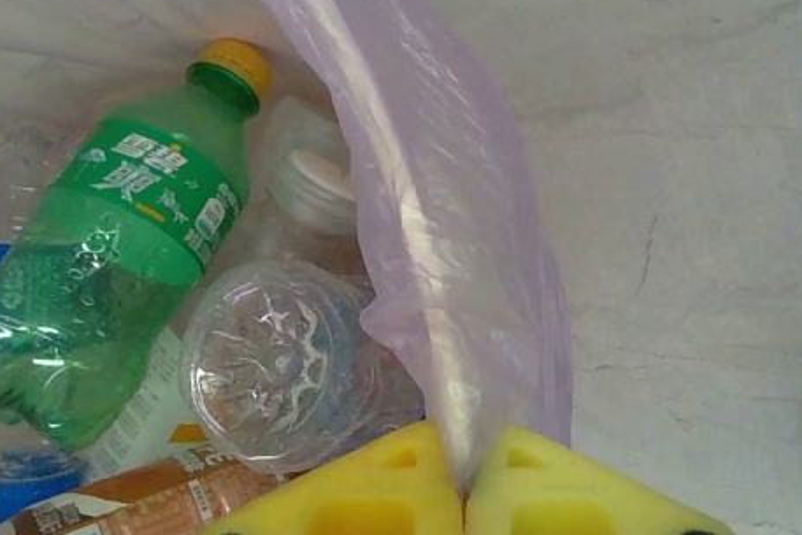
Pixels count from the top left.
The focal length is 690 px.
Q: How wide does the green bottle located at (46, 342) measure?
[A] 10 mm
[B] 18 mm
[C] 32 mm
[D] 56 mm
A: D
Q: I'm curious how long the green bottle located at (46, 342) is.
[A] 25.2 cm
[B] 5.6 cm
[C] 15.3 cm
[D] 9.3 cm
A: C
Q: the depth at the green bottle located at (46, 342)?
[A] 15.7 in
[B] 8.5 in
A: B
